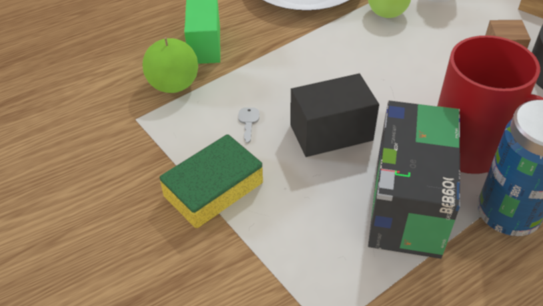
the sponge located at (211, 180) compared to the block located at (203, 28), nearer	The sponge.
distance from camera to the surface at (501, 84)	62.3 centimeters.
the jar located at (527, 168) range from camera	50.3 centimeters.
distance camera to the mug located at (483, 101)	55.4 centimeters.
